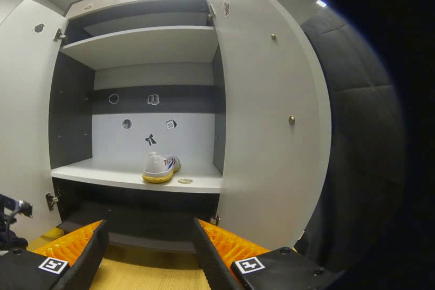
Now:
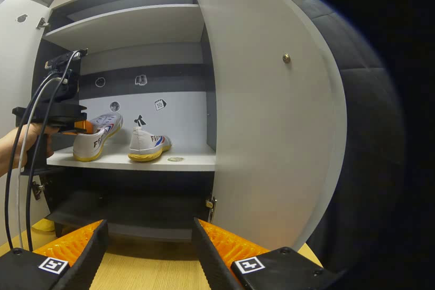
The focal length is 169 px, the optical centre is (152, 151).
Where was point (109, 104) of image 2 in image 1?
[121, 122]
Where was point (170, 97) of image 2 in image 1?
[180, 118]
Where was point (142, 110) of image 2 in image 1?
[153, 129]
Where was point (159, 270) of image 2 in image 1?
[162, 278]
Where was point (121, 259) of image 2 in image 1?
[128, 267]
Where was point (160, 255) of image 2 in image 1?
[164, 265]
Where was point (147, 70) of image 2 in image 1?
[160, 89]
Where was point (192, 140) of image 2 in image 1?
[200, 162]
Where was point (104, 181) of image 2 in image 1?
[114, 194]
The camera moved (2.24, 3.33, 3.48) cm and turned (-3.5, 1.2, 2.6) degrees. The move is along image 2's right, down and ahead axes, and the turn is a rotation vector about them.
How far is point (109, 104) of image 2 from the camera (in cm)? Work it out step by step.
Match in image 1: (121, 122)
Lens distortion: too large to triangulate
Estimated depth ≈ 59.1 cm
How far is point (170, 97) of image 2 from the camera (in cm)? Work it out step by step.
Match in image 1: (180, 118)
Lens distortion: too large to triangulate
Estimated depth ≈ 55.8 cm
